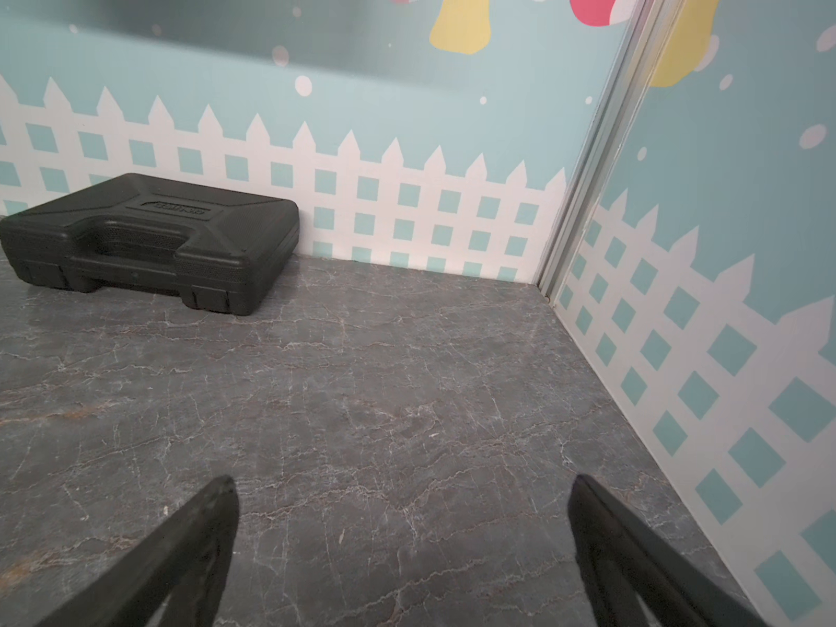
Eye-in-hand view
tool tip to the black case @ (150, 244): 393 mm
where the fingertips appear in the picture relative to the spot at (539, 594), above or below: above
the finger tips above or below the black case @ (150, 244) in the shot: below
